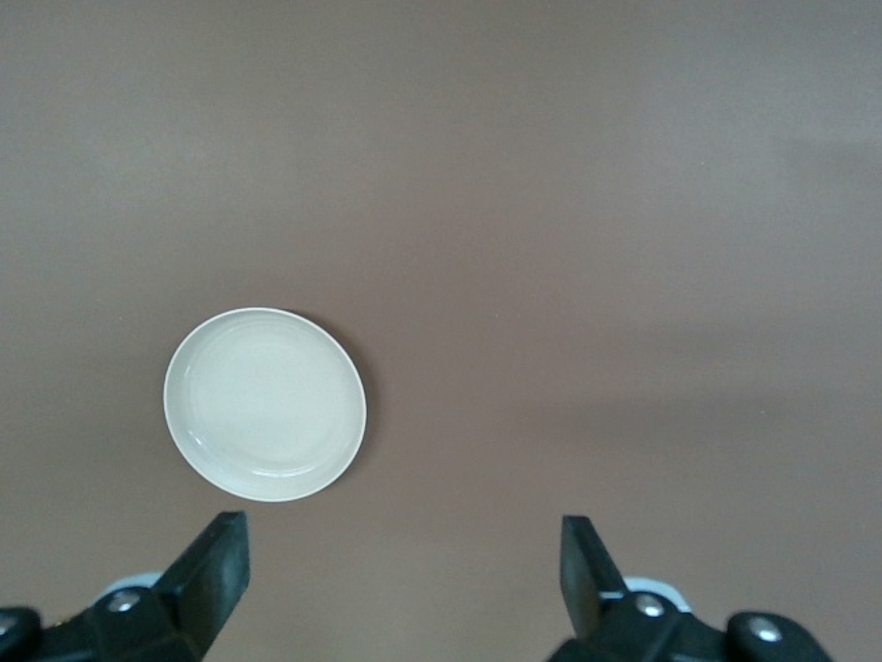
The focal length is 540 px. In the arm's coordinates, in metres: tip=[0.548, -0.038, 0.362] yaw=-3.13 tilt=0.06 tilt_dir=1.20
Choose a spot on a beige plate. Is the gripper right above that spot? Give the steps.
Beige plate: pixel (265, 403)
Going straight down, the gripper lands at: (438, 329)
Gap right in the image ≈ -0.176 m
Gap up in the image ≈ -0.073 m
Image right, in the arm's axes = (cos(yaw), sin(yaw)) = (cos(-3.13), sin(-3.13)) = (-1.000, -0.012)
Image up, in the arm's axes = (-sin(yaw), cos(yaw)) = (0.012, -1.000)
Move = gap right × image right + gap up × image up = -0.176 × (-1.000, -0.012) + (-0.073) × (0.012, -1.000) = (0.175, 0.075) m
Goal = tip + move = (0.548, -0.038) + (0.175, 0.075) = (0.723, 0.037) m
Length of the move = √(0.175² + 0.075²) = 0.190 m
Lined up (within 0.02 m)? 0.190 ≥ 0.02, so no
